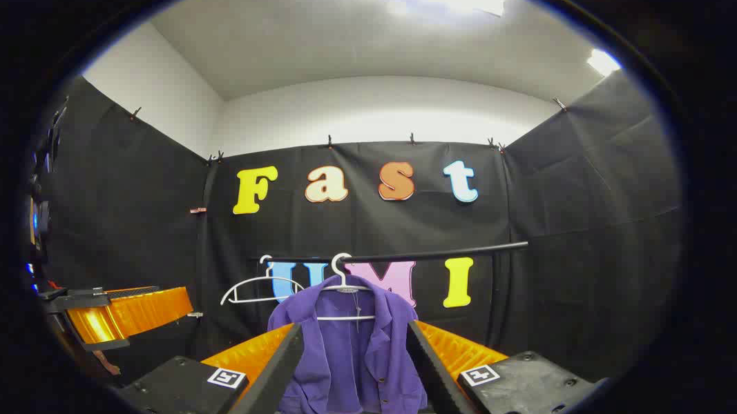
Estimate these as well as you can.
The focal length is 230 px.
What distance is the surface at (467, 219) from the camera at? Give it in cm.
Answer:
110 centimeters
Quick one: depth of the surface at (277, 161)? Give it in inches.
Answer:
47 inches
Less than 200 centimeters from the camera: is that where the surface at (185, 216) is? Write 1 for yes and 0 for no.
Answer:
1
